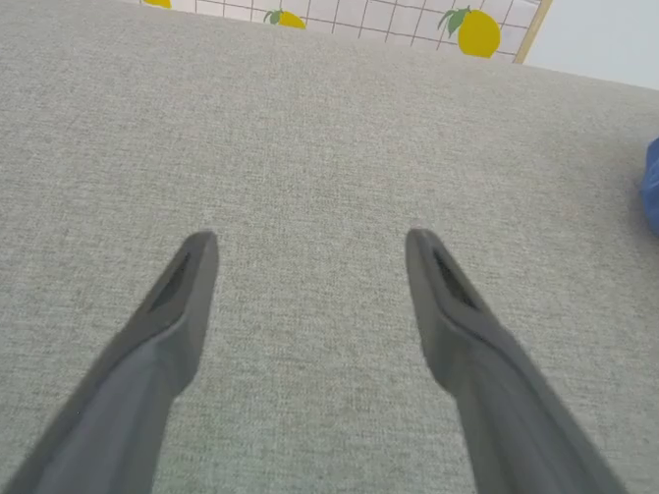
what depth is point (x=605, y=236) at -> I'd estimate 22.7 cm.
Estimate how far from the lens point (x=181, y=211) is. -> Roughly 19.2 cm from the viewpoint.
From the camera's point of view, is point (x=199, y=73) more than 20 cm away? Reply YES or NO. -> YES
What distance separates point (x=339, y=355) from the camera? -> Its depth is about 16.3 cm.
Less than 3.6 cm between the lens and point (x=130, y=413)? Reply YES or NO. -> NO
